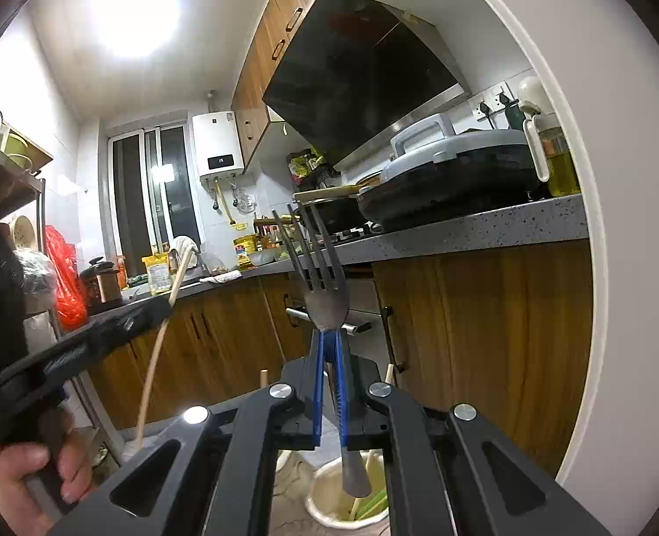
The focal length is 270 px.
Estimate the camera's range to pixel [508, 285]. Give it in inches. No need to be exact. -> Approximately 11 in
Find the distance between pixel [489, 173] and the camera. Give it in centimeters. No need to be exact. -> Approximately 30 cm
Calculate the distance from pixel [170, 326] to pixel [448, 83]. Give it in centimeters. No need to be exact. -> Approximately 168 cm
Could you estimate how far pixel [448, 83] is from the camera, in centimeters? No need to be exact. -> Approximately 69 cm
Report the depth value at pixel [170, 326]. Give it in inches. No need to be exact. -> Approximately 50 in
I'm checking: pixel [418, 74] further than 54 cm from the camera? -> Yes
